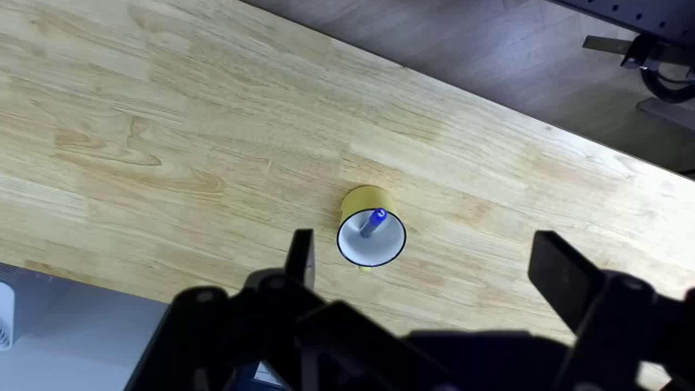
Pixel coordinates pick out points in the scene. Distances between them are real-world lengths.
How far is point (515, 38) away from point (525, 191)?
37.00 inches

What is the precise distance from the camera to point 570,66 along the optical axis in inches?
54.99

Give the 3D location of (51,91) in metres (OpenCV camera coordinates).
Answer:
(-0.396, -0.140, 0.542)

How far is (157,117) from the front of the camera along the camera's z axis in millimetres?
561

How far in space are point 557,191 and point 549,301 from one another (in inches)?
21.47

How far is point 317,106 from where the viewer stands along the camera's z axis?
559 millimetres

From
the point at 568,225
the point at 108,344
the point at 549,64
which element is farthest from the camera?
the point at 549,64

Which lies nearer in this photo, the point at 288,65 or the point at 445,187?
the point at 288,65

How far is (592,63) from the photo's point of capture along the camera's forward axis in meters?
1.390

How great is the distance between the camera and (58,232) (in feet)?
2.114

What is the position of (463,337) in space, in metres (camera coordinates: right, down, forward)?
(0.028, 0.034, 0.096)

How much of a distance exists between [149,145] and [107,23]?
161mm

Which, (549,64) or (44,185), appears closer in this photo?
(44,185)

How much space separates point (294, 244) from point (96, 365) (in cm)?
129.1

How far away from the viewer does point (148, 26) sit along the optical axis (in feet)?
1.669

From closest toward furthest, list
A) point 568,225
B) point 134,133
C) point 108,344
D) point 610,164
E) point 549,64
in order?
point 134,133
point 610,164
point 568,225
point 108,344
point 549,64

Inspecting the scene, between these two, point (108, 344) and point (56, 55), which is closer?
point (56, 55)

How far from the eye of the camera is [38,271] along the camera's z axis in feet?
2.224

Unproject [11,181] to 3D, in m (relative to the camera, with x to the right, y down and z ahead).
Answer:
(-0.499, -0.020, 0.601)

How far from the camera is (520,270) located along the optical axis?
2.285ft

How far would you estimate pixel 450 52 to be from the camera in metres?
1.375

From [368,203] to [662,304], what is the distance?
17.75 inches

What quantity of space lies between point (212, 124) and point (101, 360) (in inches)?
37.89
